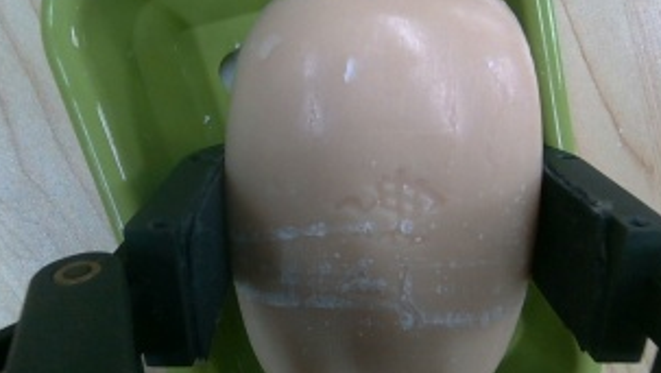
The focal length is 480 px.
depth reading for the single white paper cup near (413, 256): Can't see any single white paper cup.
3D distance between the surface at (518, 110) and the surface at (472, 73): 11 millimeters.
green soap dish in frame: 1.
